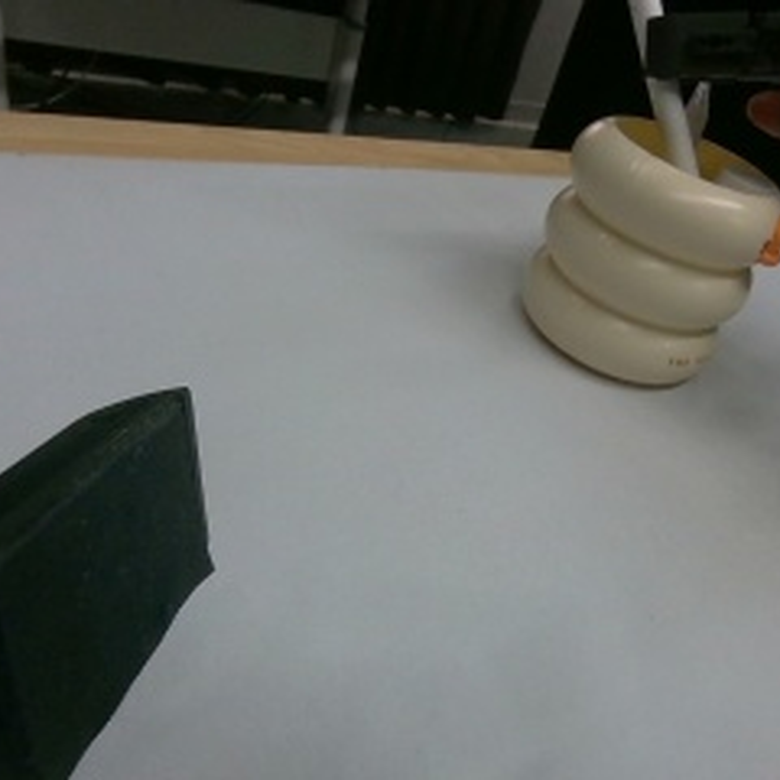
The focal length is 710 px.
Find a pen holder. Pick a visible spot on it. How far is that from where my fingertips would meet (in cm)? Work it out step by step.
Where the fingertips would meet: pixel (545, 432), depth ≈ 11.2 cm
Pen holder: pixel (661, 235), depth ≈ 28.7 cm
Ahead = object depth − fingertip depth = 28.7 − 11.2 = 17.5 cm
Right of the fingertips ≈ 6.4 cm
Down from the fingertips ≈ -7.0 cm
Distance = √(ahead² + right² + down²) = √(17.5² + 6.4² + (-7.0)²) = 19.9 cm
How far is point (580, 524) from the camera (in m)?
0.249
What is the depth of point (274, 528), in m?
0.206
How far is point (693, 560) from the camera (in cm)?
25.4
